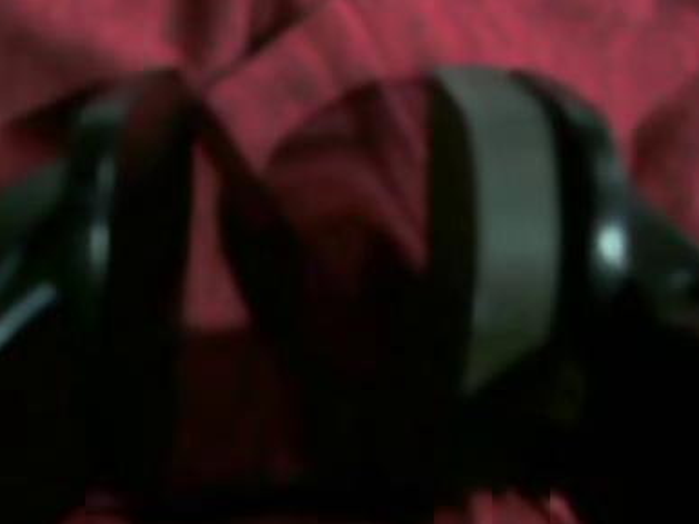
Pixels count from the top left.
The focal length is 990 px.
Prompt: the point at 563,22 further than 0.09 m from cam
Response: Yes.

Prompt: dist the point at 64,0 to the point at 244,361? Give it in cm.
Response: Around 5.2 cm, point to point.

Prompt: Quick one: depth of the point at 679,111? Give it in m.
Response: Its depth is about 0.143 m.

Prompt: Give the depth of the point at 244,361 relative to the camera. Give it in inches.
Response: Roughly 4.9 in.

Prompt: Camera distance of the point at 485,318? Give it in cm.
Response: Depth: 8.8 cm.

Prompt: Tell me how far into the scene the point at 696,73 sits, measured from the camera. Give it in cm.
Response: 14.4 cm from the camera.

